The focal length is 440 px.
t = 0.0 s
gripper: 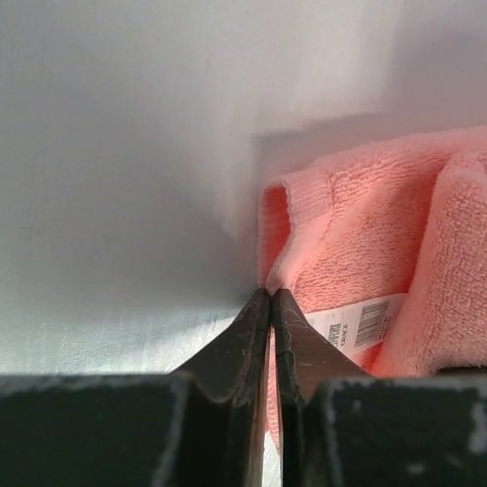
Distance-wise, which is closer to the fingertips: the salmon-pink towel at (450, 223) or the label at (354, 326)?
The label
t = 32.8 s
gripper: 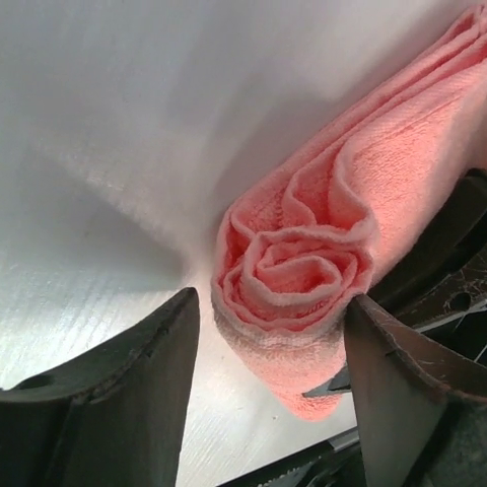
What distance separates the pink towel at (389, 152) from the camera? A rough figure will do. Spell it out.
Fifteen centimetres
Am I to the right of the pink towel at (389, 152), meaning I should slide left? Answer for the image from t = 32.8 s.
No
